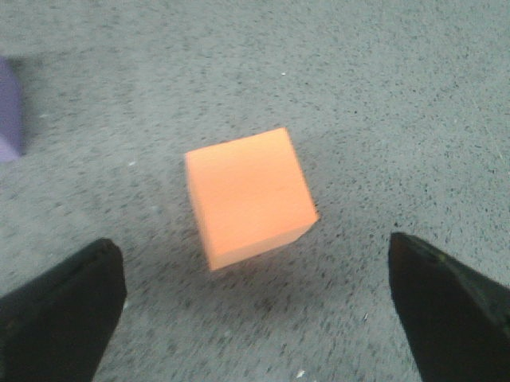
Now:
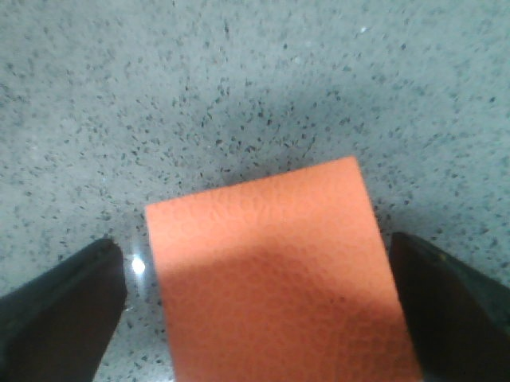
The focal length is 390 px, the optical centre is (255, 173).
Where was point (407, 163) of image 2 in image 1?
[312, 148]
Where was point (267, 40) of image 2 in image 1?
[227, 80]
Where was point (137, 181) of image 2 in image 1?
[153, 163]
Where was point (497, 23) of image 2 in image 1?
[355, 72]
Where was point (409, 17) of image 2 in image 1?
[308, 69]
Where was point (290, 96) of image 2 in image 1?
[243, 112]
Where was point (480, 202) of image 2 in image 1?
[352, 167]
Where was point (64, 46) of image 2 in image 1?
[97, 83]
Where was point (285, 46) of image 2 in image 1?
[238, 84]
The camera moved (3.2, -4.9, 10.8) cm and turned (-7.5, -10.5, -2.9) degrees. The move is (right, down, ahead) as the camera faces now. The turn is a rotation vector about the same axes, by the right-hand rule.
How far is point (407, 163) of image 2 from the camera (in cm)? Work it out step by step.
Same point in image 1: (312, 148)
Lens distortion: small
With the camera's turn undone = (312, 148) rotated by (7.5, 10.5, 2.9) degrees = (392, 99)
Disparity in y = 99 - 163 = -64 px
Pixels from centre = 99 - 173 = -74 px
Depth = (focal length · move down - pixels from centre · move ahead) / disparity = (390 · (-4.9) - (-74) · 10.8) / (-64) = (-1911 - (-799.2)) / (-64) = -1111.8 / (-64) = 17.4 cm
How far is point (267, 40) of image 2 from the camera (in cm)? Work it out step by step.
Same point in image 1: (227, 80)
Lens distortion: small
With the camera's turn undone = (227, 80) rotated by (7.5, 10.5, 2.9) degrees = (305, 24)
Disparity in x = 305 - 267 = 38 px
Pixels from centre = 305 - 255 = 50 px
Depth = (focal length · move right - pixels from centre · move ahead) / disparity = (390 · 3.2 - 50 · 10.8) / 38 = (1248 - 540) / 38 = 708 / 38 = 18.6 cm
